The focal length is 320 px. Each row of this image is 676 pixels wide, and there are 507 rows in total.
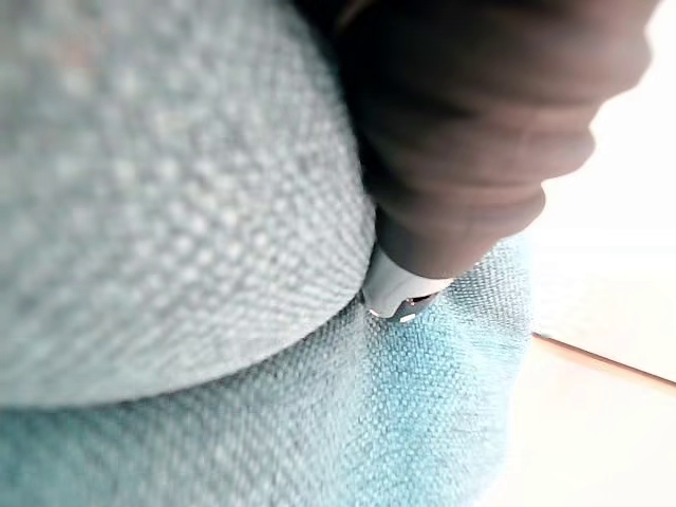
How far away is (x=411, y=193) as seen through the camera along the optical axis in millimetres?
61

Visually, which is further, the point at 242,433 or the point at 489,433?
the point at 489,433

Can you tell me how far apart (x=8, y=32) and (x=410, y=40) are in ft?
0.149

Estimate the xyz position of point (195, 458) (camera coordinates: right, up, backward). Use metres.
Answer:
(-0.028, -0.036, -0.059)

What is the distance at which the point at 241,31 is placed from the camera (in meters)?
0.041

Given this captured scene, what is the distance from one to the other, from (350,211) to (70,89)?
4.3cm

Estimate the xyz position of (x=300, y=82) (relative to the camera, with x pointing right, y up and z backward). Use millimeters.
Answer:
(-7, 27, -49)

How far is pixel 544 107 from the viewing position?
1.85 inches

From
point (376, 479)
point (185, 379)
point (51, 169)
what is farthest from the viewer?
point (376, 479)

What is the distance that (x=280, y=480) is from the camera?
6.8 centimetres

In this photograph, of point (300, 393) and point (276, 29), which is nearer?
point (276, 29)

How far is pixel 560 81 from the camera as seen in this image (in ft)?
0.144

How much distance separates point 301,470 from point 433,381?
44 mm

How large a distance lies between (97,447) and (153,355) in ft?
0.059

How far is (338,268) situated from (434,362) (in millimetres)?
50

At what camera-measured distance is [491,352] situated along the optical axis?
0.110m

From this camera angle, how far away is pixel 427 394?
0.306 feet

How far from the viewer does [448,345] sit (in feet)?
0.333

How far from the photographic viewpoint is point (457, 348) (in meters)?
0.103

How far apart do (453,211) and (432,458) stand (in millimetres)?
69

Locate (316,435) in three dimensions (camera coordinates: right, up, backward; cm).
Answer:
(-0.7, -4.0, -7.4)

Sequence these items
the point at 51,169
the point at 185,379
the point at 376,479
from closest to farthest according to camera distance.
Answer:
the point at 51,169, the point at 185,379, the point at 376,479

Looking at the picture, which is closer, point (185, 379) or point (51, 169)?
point (51, 169)
